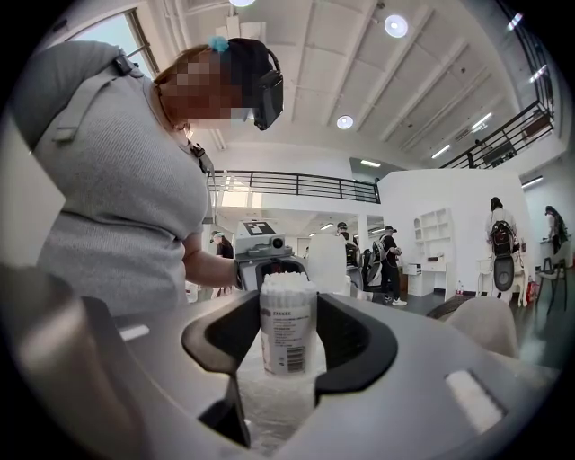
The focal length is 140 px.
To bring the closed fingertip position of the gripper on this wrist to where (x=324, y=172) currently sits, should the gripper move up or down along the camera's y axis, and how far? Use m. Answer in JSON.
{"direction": "up", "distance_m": 1.899}

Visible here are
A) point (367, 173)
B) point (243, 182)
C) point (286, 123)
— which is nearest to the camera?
point (243, 182)

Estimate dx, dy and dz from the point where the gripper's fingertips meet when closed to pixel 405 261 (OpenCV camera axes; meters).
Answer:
(3.083, 0.903, 2.823)

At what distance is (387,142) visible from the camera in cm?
493.9

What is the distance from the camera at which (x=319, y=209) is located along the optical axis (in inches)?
156.36

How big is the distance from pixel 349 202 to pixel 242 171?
3631 millimetres

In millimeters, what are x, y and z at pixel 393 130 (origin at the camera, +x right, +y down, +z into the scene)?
(4326, -4048, 4196)

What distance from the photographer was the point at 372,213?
4112 mm

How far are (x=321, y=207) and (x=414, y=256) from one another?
288.3 cm

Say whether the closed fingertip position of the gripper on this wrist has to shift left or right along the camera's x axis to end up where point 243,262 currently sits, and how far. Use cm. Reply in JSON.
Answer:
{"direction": "left", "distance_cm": 6.3}

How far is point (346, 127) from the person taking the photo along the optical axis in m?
3.506

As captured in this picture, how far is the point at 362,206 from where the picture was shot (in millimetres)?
4128

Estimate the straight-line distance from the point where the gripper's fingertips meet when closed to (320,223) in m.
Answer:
5.696

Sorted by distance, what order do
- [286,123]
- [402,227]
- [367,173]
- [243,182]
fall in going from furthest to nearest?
[367,173] → [286,123] → [243,182] → [402,227]

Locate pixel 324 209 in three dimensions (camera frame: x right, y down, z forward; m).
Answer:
(1.023, -0.497, 3.989)

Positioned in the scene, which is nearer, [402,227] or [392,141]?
[402,227]

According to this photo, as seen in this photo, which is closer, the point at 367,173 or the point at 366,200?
the point at 366,200

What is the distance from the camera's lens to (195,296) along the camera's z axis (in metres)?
2.202

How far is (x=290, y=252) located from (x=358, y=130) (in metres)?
6.844

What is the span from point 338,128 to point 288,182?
352.8 centimetres

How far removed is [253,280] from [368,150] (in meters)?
6.676

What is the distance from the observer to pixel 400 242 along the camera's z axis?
10.539ft

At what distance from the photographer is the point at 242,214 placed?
4.597m

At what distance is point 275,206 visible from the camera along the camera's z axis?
3.849 meters

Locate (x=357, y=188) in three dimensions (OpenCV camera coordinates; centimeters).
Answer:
(238.9, -137.2, 450.6)

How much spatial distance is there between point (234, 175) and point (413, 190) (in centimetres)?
527.6

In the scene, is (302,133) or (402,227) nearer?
(402,227)
